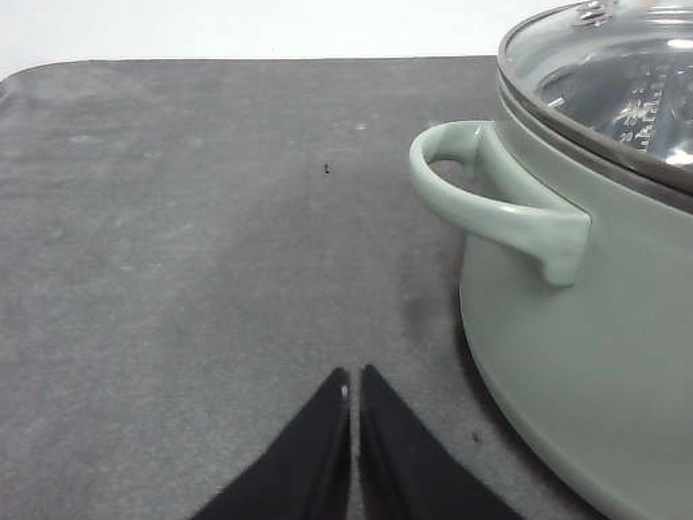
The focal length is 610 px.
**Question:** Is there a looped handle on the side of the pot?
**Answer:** Yes, a looped handle sticks out from the side of the pot.

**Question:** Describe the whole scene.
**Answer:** A pale green pot with a clear lid sits on a grey surface, partly cut off by the right edge of the photo. The dark tips of a gripper reach in from the bottom, and the area behind the surface is white. The rest of the surface is mostly bare, with a few small specks and marks.

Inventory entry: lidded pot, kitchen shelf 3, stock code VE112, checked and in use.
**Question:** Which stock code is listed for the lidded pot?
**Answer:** The lidded pot's stock code is VE112.

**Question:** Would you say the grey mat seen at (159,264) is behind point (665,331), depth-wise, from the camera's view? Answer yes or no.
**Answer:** Yes.

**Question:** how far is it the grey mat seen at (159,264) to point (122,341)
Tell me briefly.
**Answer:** I'd say 6.8 cm.

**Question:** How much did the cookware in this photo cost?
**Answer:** The photo doesn't show a price, so I can't tell what it cost.

